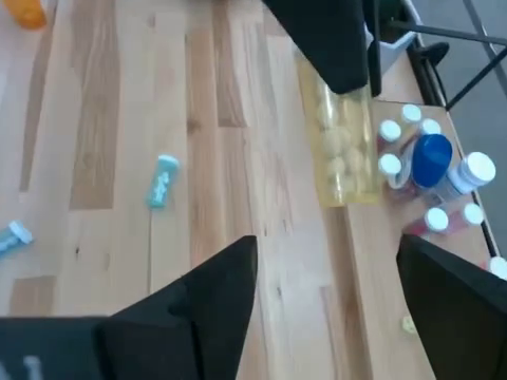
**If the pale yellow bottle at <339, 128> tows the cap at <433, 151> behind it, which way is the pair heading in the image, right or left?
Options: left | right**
left

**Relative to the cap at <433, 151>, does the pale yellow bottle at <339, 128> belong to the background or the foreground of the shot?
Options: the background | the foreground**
the foreground

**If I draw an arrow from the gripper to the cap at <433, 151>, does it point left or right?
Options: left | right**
right

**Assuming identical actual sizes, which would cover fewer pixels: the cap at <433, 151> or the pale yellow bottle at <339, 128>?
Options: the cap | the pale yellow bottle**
the cap

